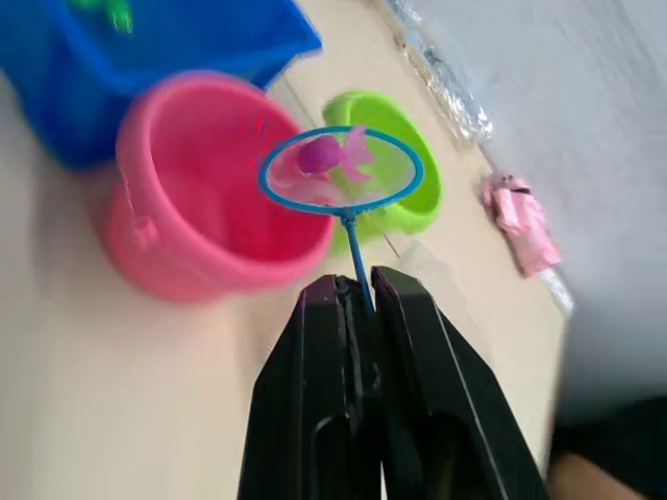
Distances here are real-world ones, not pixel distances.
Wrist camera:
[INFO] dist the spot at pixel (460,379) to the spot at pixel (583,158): 29 inches
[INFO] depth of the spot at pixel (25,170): 9 inches
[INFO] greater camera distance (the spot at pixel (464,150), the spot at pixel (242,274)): the spot at pixel (464,150)
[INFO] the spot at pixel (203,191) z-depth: 11 inches
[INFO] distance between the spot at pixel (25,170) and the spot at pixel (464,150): 24 inches
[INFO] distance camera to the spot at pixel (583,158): 26 inches
